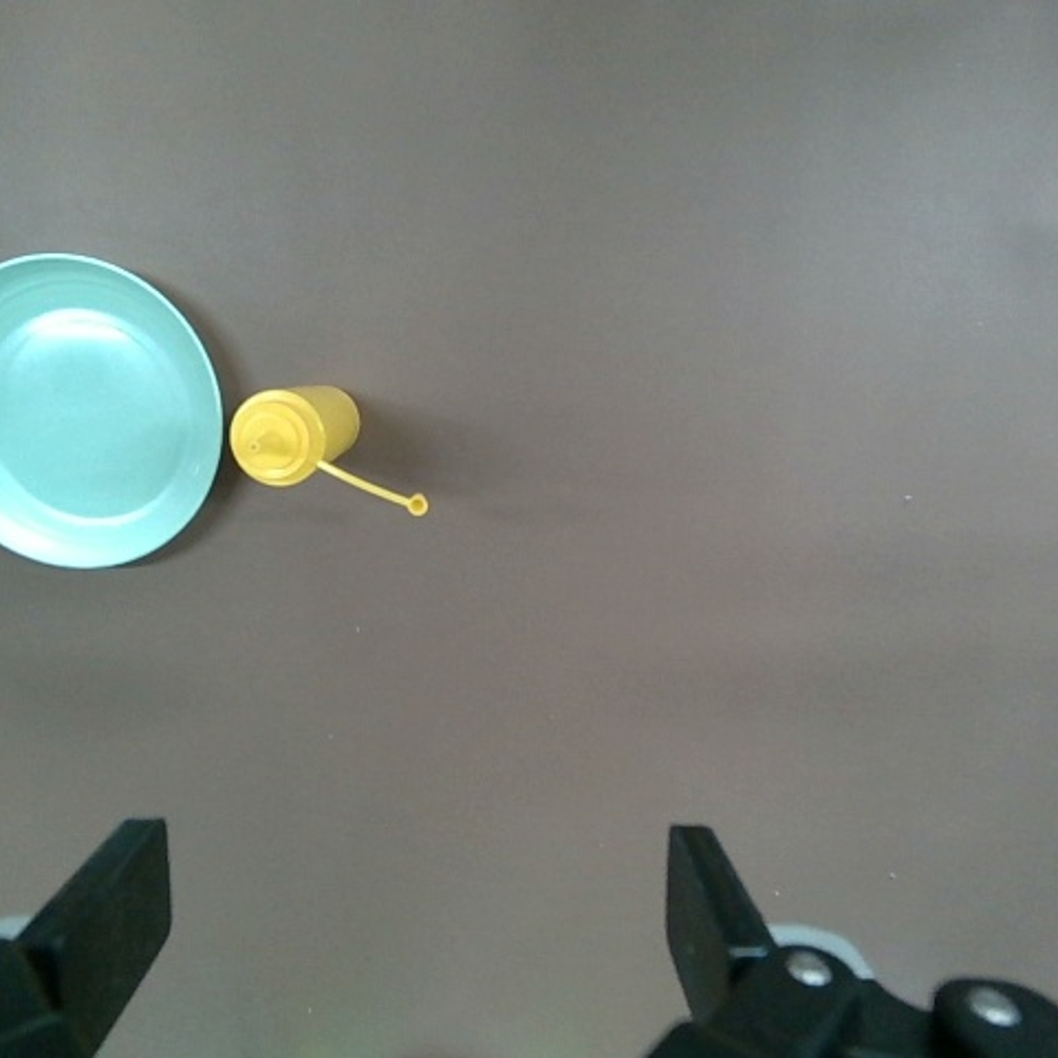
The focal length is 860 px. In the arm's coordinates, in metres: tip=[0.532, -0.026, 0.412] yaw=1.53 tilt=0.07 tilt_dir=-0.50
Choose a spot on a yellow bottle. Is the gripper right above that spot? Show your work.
Yellow bottle: pixel (292, 435)
Going straight down, the gripper lands at: (477, 513)
Error right in the image ≈ -0.085 m
Error up in the image ≈ 0.063 m
Image right, in the arm's axes = (cos(yaw), sin(yaw)) = (cos(1.53), sin(1.53)) = (0.041, 0.999)
Image up, in the arm's axes = (-sin(yaw), cos(yaw)) = (-0.999, 0.041)
Move = error right · image right + error up · image up = -0.085 · (0.041, 0.999) + 0.063 · (-0.999, 0.041) = (-0.066, -0.082) m
New position = tip + move = (0.532, -0.026) + (-0.066, -0.082) = (0.466, -0.108) m
Distance to move = √((-0.066)² + (-0.082)²) = 0.105 m
Lined up (within 0.02 m)? 0.105 ≥ 0.02, so no
